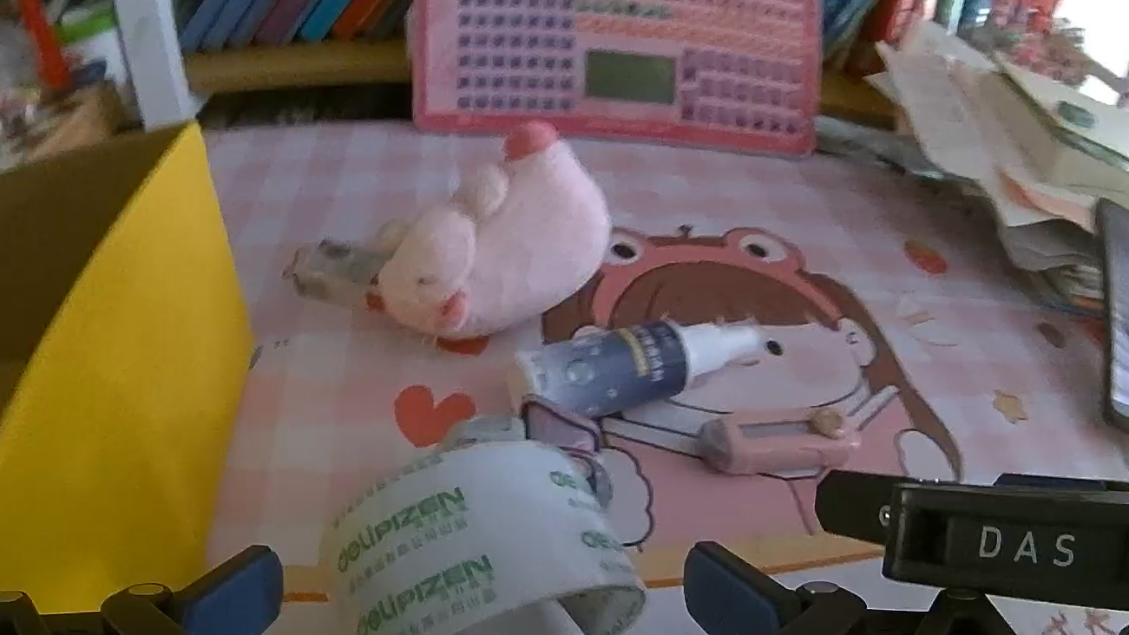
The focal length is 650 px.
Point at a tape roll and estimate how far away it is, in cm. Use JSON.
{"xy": [466, 537], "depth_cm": 14.5}
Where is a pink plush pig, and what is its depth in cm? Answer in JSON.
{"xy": [519, 239], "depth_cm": 26.6}
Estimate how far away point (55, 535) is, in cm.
12.8
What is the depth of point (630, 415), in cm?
27.7
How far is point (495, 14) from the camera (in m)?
0.414
